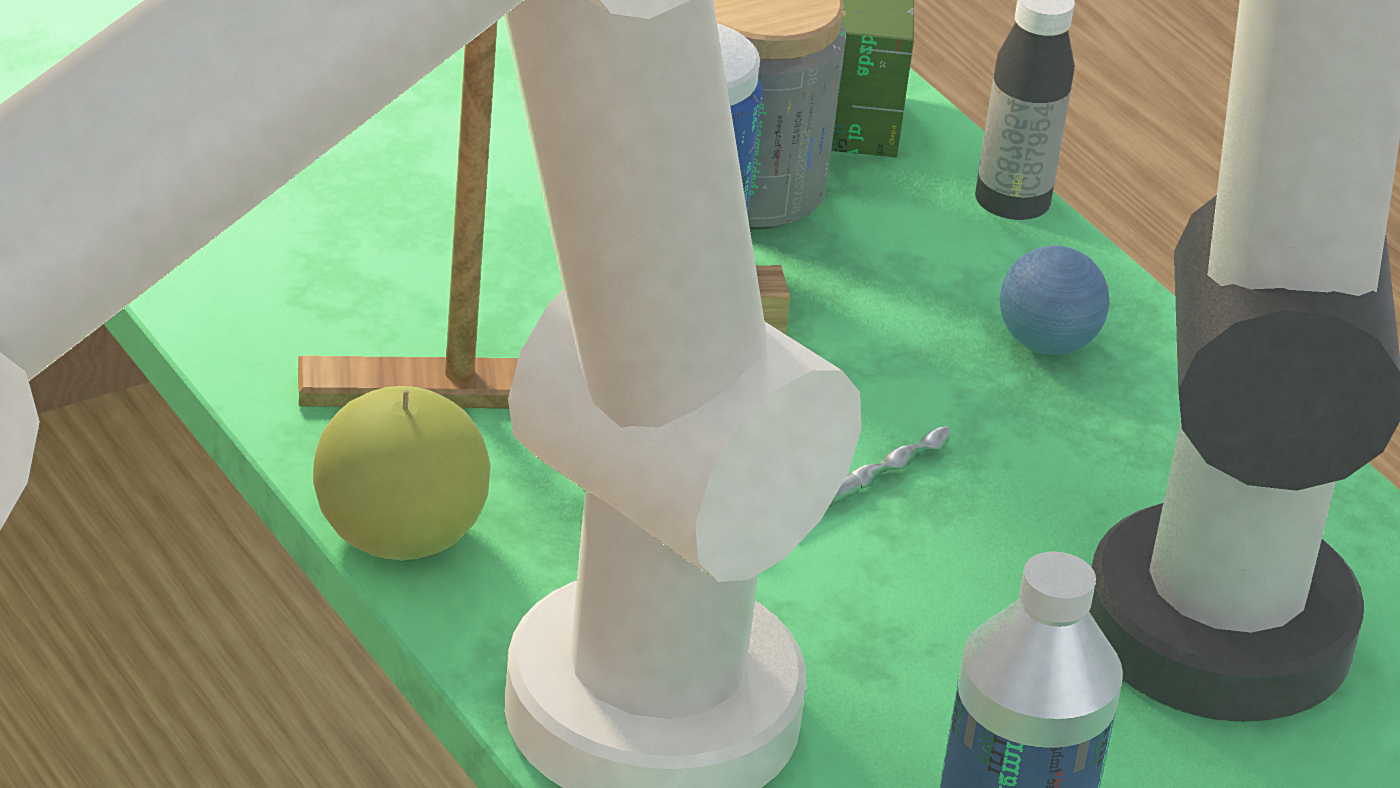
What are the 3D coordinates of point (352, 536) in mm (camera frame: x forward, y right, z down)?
(1748, -162, 66)

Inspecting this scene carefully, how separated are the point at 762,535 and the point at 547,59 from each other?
277mm

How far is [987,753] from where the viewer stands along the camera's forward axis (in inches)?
62.20

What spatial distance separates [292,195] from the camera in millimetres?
2009

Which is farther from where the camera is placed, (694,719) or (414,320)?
(414,320)

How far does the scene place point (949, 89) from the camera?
3504mm

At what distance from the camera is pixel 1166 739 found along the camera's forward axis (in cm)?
172.4

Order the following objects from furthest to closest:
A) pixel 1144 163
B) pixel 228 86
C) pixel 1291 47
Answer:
pixel 1144 163
pixel 1291 47
pixel 228 86

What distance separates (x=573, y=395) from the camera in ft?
5.16

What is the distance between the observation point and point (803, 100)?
6.471 feet

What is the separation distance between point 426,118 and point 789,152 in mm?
220

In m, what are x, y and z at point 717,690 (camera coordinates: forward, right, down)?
(1.657, 0.008, 0.131)

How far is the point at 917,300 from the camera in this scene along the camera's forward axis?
198.3cm

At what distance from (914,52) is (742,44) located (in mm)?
1660

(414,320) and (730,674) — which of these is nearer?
(730,674)

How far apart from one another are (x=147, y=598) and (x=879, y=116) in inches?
38.05

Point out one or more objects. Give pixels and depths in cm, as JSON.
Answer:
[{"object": "bottle", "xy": [1027, 112], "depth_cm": 201.0}]

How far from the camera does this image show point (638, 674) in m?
1.64
